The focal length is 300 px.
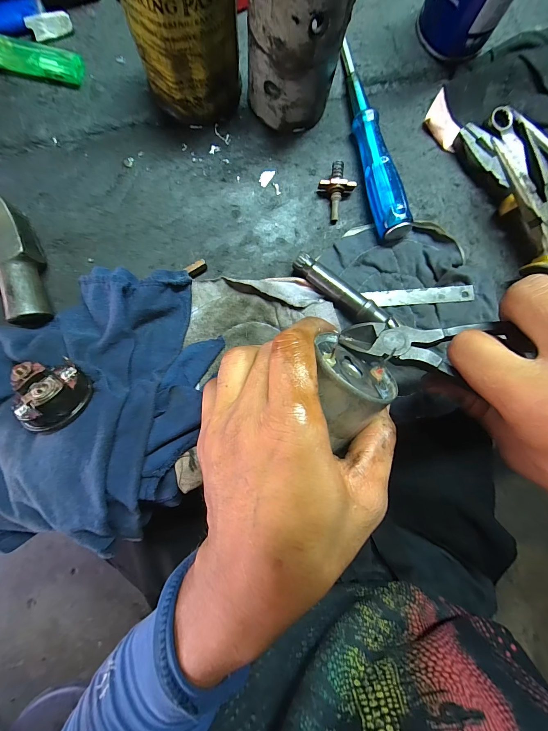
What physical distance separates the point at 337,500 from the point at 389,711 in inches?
7.59

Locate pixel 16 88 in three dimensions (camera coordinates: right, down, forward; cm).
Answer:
(-21.0, -22.6, 24.1)

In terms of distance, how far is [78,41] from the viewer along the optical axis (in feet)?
0.810

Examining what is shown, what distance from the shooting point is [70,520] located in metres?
0.210

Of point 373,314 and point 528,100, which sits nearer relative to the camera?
point 373,314

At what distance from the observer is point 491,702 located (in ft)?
0.668

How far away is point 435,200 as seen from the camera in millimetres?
252

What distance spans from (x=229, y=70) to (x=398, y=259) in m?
0.192

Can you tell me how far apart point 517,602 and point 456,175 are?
1.454 m

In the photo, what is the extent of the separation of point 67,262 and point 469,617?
49.5 centimetres

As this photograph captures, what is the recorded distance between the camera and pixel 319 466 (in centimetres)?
12.2

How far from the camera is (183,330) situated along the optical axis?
0.224 metres

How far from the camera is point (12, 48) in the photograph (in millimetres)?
232

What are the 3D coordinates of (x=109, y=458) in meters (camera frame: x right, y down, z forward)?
(-0.112, 0.064, 0.202)

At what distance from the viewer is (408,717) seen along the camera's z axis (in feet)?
0.621

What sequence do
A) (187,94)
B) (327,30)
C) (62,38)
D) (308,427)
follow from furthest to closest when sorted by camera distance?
(62,38)
(187,94)
(327,30)
(308,427)

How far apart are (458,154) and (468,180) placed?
0.024 m

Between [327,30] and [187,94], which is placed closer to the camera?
[327,30]

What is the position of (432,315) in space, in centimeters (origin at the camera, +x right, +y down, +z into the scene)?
(12.6, -4.0, 23.5)

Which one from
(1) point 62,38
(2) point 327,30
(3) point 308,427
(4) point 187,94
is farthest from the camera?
(1) point 62,38

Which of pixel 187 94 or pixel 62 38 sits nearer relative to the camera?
pixel 187 94

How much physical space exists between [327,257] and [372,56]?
0.189 metres

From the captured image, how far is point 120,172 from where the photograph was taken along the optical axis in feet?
0.791
